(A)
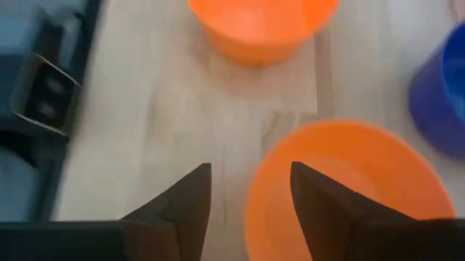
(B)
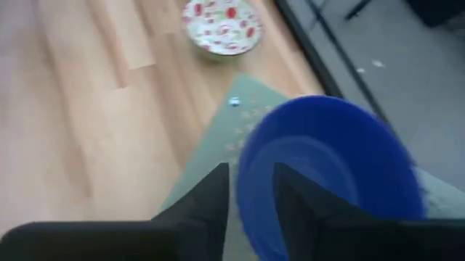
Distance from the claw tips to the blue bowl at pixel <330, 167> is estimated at 0.112 metres.
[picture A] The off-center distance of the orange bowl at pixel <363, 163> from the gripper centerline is 0.084 metres right.
